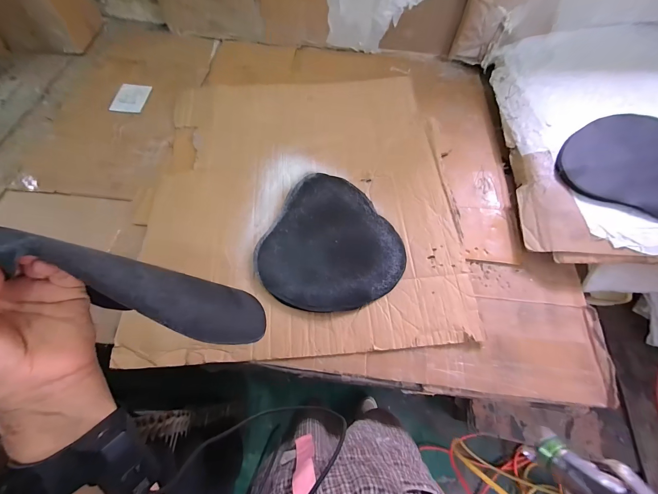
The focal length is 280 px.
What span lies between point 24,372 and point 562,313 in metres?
0.875

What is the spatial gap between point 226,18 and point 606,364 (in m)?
1.536

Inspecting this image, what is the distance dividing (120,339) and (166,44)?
1110 mm

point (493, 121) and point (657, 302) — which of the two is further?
point (657, 302)

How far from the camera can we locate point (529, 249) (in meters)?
0.673

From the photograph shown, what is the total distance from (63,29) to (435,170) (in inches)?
53.56

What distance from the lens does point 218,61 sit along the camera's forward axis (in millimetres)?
1064

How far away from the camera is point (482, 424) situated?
3.505ft

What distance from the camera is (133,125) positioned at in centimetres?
89.3

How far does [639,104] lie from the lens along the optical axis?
2.862 feet

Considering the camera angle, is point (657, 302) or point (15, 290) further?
point (657, 302)

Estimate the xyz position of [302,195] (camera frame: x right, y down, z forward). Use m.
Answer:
(-0.072, -0.136, 0.750)

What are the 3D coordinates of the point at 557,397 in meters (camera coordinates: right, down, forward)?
(0.471, 0.311, 0.579)

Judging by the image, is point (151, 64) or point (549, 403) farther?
point (151, 64)

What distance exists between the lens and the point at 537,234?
2.249 ft

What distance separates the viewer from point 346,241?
0.703 m

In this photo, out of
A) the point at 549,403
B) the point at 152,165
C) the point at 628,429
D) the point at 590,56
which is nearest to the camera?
the point at 549,403

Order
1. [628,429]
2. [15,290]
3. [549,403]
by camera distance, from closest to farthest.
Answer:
[15,290], [549,403], [628,429]

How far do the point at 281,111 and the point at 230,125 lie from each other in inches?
6.56

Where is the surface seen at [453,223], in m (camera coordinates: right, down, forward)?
(0.323, -0.062, 0.729)

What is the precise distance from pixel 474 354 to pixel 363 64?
3.530 ft

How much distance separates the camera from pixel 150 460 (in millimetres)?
219

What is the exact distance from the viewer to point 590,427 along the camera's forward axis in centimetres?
105.6
